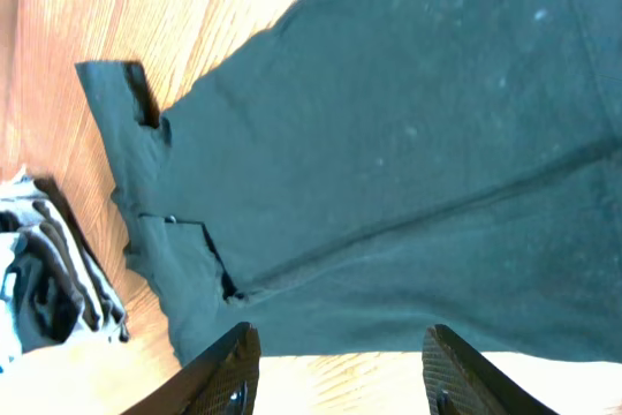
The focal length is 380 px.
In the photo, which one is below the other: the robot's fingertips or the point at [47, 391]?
The point at [47, 391]
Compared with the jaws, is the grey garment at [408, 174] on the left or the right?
Right
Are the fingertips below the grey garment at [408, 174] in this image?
Yes
